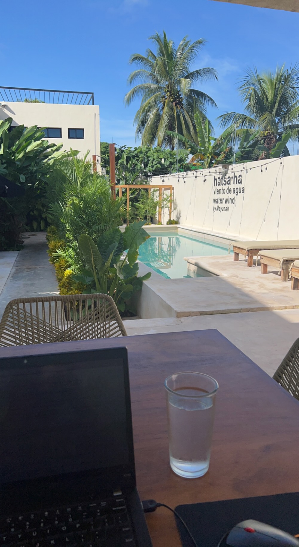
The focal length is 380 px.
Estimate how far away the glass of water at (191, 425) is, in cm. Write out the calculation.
Edge pixels: (190, 371), (190, 479)
Real size ~ 19.1 cm
Size in pixels = 479 - 371 = 108 px
Distance = focal length * real size / size in pixels = 380 * 19.1 / 108 = 67.2 cm
